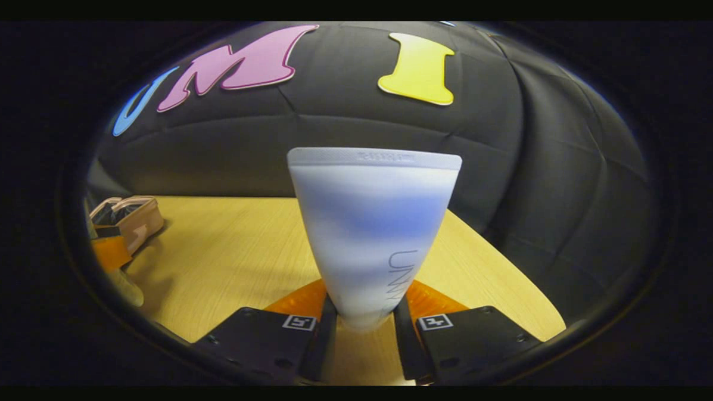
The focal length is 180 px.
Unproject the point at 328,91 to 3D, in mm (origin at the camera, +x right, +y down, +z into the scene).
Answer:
(-56, -239, 275)

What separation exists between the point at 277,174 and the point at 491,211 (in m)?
0.675

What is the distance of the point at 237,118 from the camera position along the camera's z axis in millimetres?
268

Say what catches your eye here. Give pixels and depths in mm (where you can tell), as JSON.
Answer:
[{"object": "worktop", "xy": [233, 257], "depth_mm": 191}, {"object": "tube", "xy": [372, 228]}, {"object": "bottle", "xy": [129, 289]}, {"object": "suitcase", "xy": [129, 215]}]

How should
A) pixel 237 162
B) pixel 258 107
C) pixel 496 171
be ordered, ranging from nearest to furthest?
pixel 258 107 < pixel 237 162 < pixel 496 171

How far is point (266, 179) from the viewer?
1.223 ft

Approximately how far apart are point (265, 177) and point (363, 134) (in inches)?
9.36

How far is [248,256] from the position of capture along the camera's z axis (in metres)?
0.202

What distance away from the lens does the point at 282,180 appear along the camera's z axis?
38.2 centimetres

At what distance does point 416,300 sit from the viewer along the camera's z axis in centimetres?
9.2

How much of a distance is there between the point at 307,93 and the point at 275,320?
371mm

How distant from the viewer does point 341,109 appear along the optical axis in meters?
0.301

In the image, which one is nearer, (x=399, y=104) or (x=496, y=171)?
(x=399, y=104)

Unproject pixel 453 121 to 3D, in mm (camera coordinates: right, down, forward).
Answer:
(217, -215, 325)

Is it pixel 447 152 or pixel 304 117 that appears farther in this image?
pixel 447 152

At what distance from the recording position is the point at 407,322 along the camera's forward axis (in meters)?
0.069

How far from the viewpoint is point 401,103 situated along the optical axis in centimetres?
30.1

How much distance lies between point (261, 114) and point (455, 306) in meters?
0.422
